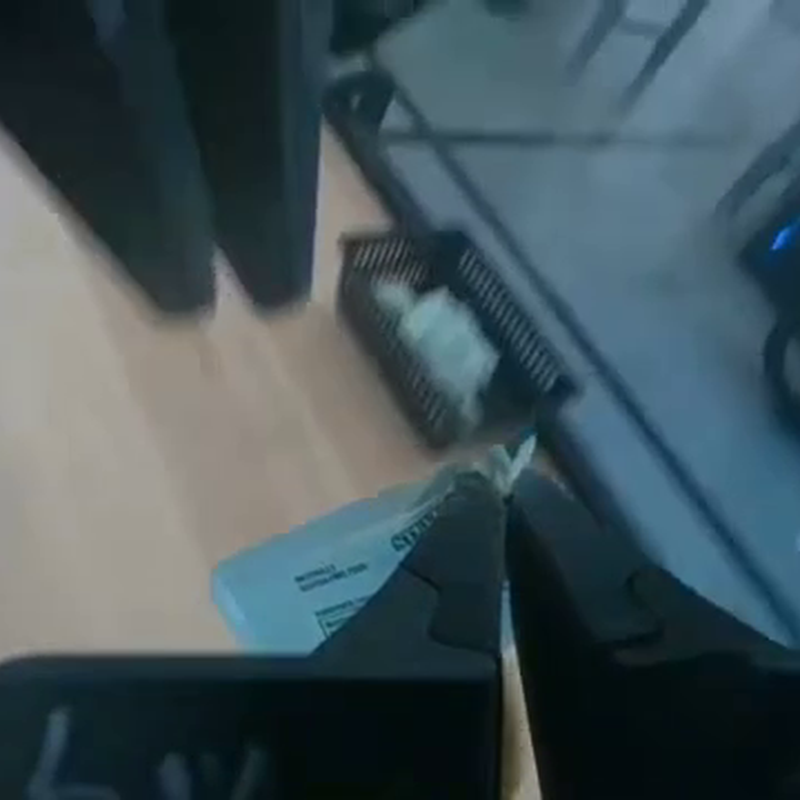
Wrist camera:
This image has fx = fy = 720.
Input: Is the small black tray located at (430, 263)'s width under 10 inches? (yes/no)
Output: Yes
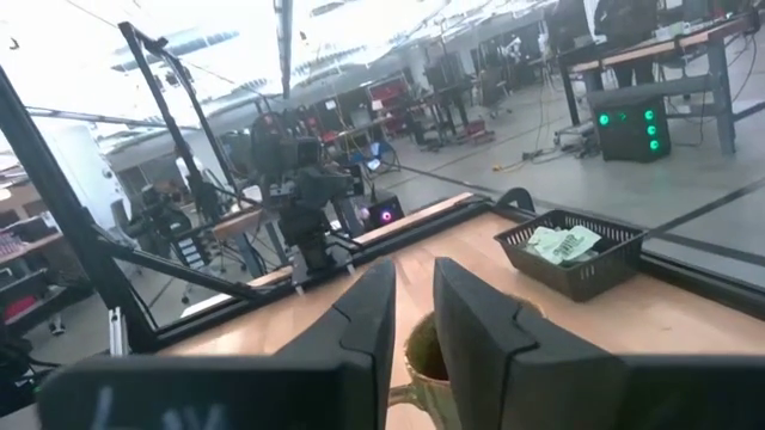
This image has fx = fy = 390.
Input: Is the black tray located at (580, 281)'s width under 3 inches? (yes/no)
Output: No
